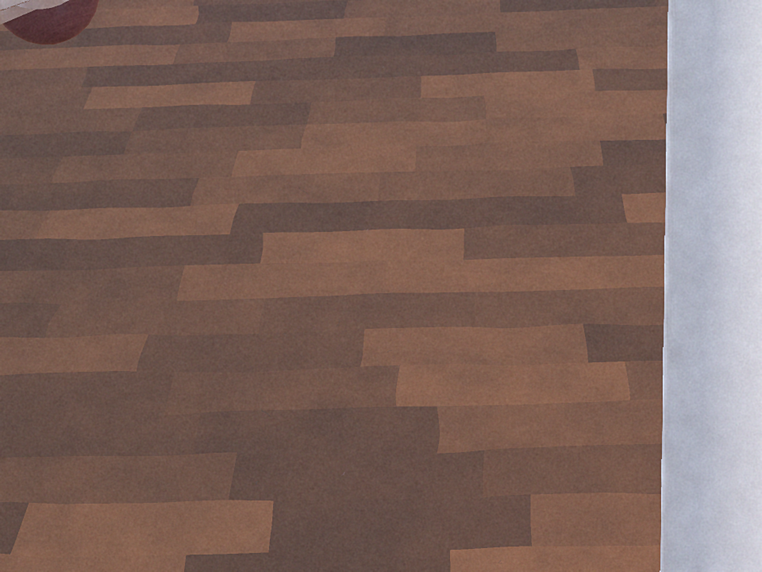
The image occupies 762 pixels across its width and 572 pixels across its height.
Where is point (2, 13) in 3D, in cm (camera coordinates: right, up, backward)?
(-21.2, 15.3, -91.4)

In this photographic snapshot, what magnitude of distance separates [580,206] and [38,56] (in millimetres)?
698

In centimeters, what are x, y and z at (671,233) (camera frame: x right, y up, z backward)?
(11.2, 2.0, -62.6)

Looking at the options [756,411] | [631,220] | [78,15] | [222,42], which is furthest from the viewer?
[222,42]

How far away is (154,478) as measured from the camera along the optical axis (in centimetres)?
119.0

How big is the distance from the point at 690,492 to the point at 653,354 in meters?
0.624

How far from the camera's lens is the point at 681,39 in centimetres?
57.6

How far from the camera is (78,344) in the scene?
1.345 metres

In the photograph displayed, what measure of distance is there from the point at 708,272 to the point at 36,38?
1.732 ft

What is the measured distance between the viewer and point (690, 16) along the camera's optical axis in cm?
56.8

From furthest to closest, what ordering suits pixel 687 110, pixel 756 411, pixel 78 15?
pixel 78 15
pixel 756 411
pixel 687 110

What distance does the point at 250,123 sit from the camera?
5.479ft

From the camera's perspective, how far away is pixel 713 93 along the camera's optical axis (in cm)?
57.1

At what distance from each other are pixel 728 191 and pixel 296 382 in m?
0.729

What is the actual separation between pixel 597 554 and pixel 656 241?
411 millimetres

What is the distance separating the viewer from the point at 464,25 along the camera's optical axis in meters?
1.849

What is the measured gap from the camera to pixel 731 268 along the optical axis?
602 millimetres

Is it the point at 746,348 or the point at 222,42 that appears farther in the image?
the point at 222,42

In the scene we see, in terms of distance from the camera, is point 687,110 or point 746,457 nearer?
point 687,110

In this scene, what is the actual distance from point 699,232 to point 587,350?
0.696 meters

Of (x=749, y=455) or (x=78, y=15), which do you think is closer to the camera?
(x=749, y=455)

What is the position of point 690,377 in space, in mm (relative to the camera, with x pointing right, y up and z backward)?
(122, -36, -641)

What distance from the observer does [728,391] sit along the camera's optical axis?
2.066ft
